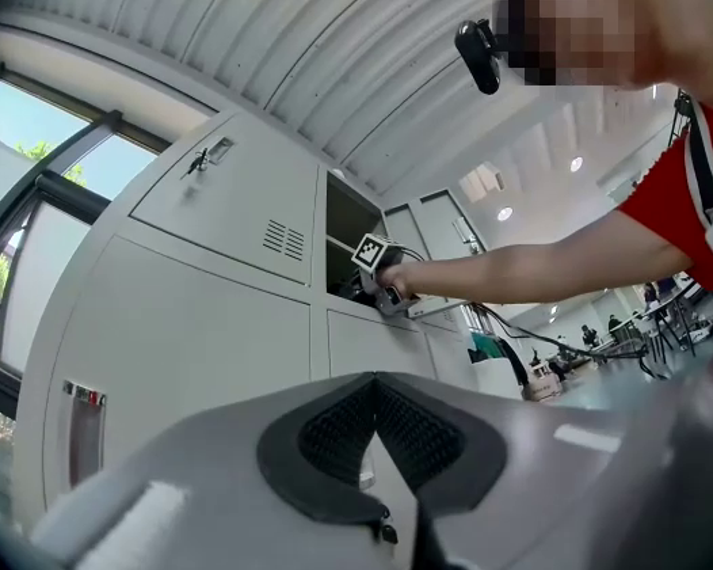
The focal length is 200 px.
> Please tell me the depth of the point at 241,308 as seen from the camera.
22.8 centimeters
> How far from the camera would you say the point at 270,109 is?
110.2 centimeters
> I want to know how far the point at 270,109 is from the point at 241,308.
158.6 centimeters
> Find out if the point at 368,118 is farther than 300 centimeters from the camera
No
